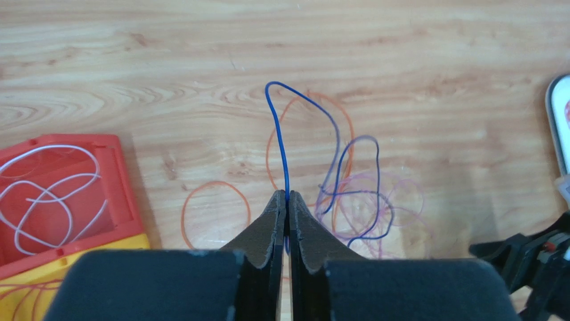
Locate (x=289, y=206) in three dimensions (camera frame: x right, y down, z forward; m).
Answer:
(0.000, 0.018, 0.120)

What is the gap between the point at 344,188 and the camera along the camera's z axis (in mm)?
379

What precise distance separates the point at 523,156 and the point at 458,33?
200mm

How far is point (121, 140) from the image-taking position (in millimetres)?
368

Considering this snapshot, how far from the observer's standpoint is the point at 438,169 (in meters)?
0.39

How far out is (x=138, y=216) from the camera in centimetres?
33.2

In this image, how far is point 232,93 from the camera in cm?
38.8

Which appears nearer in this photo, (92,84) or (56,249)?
(56,249)

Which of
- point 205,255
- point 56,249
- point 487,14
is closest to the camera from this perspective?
point 205,255

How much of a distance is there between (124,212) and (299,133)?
229mm

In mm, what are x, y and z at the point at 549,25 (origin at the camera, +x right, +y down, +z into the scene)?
(398, -211, 438)

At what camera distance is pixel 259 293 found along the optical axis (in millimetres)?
46

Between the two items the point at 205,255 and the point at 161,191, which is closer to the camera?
the point at 205,255

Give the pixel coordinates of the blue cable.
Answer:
[277,123]

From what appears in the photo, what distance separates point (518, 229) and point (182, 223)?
445 mm

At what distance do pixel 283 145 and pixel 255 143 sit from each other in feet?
0.12

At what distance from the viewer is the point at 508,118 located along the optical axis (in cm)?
41.0

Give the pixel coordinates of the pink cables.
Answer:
(384, 205)

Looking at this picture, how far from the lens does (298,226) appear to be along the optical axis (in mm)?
97
